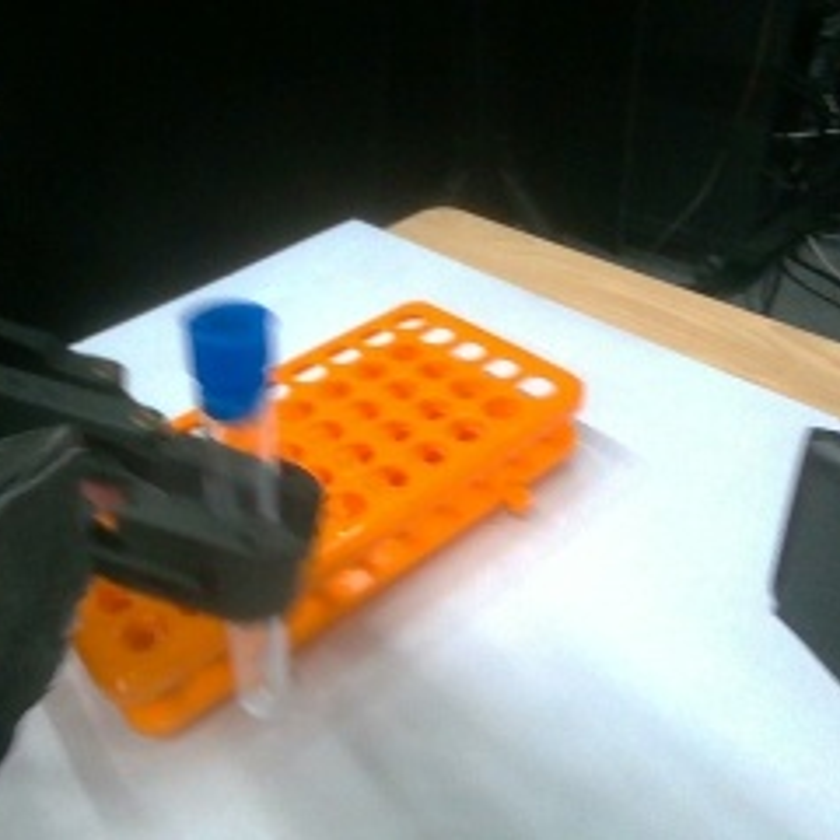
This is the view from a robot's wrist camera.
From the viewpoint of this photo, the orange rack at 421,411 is thirty-six centimetres away.
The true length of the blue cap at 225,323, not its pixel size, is two centimetres.
